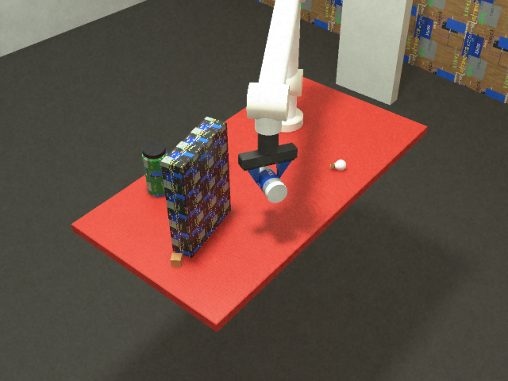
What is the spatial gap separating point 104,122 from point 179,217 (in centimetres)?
219.6

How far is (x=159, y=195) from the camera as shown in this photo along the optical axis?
1752 millimetres

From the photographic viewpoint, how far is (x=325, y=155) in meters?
1.90

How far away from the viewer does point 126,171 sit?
3218mm

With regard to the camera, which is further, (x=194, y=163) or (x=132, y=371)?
(x=132, y=371)

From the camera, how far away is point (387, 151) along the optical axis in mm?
1911

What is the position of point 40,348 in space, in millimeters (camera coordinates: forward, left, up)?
(2410, 811, -603)

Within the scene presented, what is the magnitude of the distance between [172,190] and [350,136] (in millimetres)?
724

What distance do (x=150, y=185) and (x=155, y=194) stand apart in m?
0.03

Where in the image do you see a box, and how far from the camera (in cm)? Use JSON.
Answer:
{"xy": [197, 186], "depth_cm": 149.0}

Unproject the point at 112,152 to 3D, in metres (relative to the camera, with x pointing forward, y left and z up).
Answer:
(3.340, 0.747, 0.199)

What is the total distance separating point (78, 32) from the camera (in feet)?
14.38

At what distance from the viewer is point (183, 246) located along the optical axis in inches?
61.88

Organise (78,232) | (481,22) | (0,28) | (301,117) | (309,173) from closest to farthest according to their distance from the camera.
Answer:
(78,232) → (309,173) → (301,117) → (481,22) → (0,28)

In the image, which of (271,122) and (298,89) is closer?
(271,122)

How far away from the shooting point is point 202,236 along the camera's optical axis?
1.60 m

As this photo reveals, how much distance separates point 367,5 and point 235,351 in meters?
2.01

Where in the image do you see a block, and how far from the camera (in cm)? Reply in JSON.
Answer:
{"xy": [176, 259], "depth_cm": 154.8}

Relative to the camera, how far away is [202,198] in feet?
5.03
